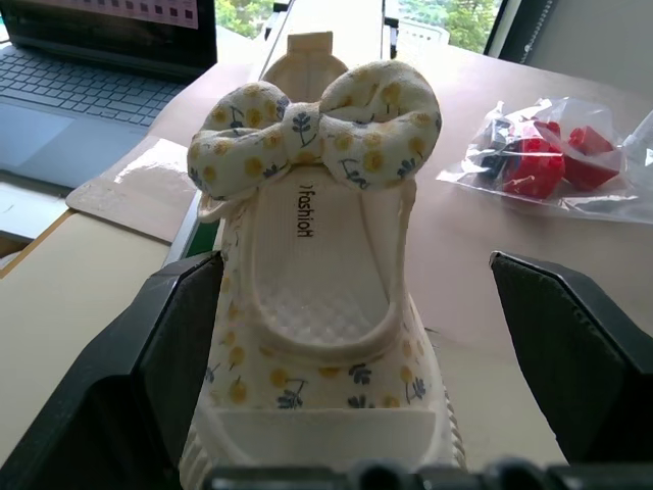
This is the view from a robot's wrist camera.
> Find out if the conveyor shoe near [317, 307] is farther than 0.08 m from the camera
Yes
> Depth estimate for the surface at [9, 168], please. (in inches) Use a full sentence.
The estimated depth of the surface at [9, 168] from the camera is 13.3 in.
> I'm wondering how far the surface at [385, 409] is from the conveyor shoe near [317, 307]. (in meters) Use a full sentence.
The estimated distance from the surface at [385, 409] to the conveyor shoe near [317, 307] is 0.034 m.
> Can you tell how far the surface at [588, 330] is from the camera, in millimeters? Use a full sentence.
From the viewpoint of this photo, the surface at [588, 330] is 66 mm away.
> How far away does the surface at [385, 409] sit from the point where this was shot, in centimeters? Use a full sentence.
The surface at [385, 409] lies at roughly 10.7 cm from the camera.
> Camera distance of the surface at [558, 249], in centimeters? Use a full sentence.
From the viewpoint of this photo, the surface at [558, 249] is 28.8 cm away.
